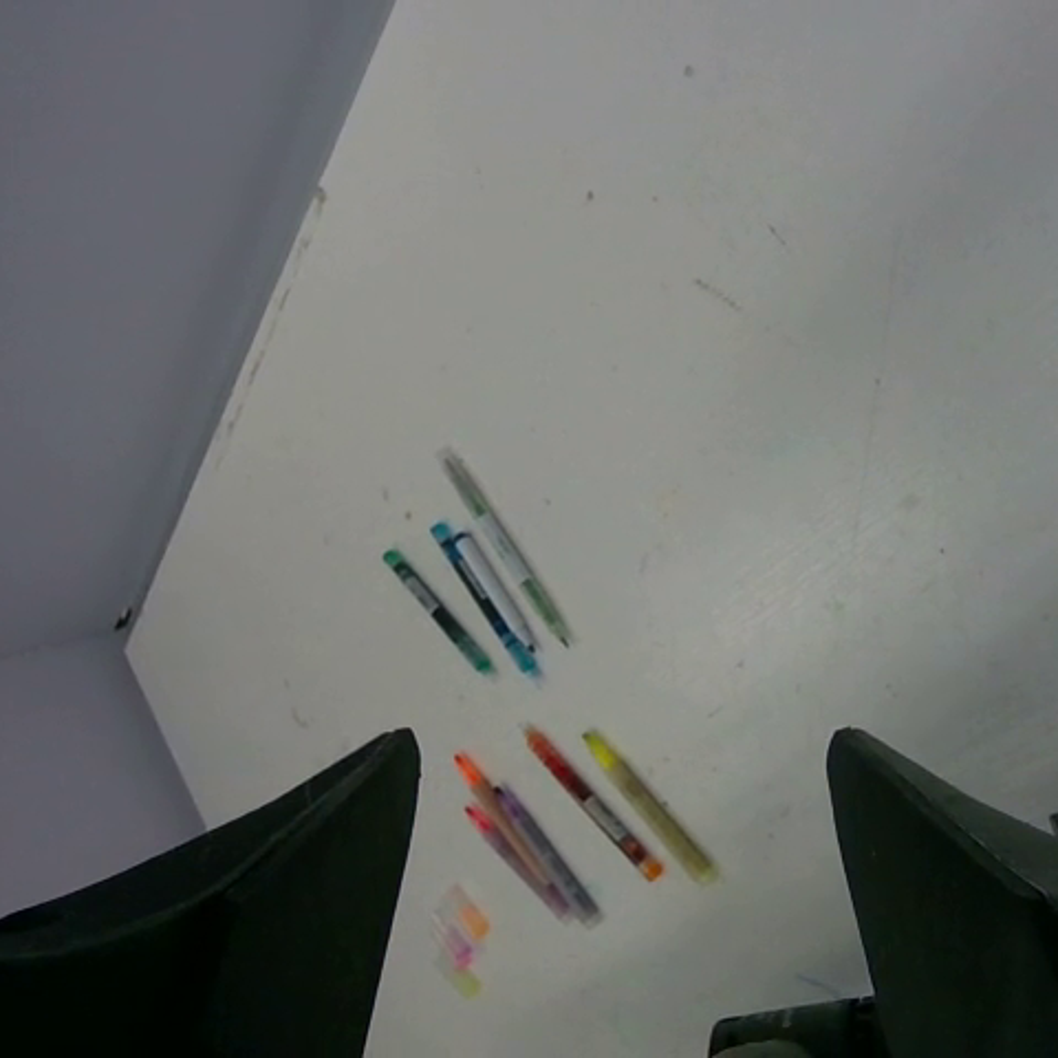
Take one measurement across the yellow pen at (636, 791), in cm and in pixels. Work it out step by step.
True size ≈ 10.6 cm
Opposite edges: (588, 733), (711, 880)
Size in pixels = √((711 - 588)² + (880 - 733)²) = 192 px
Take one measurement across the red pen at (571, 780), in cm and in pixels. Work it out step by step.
True size ≈ 12.0 cm
Opposite edges: (524, 729), (658, 876)
Size in pixels = √((658 - 524)² + (876 - 729)²) = 199 px
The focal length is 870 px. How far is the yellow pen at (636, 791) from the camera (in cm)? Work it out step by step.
Distance = focal length × true size / size in pixels = 870 × 10.6 / 192 = 48.0 cm
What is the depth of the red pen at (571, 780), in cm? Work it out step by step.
Distance = focal length × true size / size in pixels = 870 × 12.0 / 199 = 52.5 cm
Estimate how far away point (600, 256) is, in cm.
42.3
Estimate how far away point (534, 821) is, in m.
0.559
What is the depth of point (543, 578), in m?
0.502
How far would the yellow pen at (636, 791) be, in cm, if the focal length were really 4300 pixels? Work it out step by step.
Distance = focal length × true size / size in pixels = 4300 × 10.6 / 192 = 237.4 cm
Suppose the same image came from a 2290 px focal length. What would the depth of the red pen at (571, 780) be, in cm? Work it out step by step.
Distance = focal length × true size / size in pixels = 2290 × 12.0 / 199 = 138.1 cm
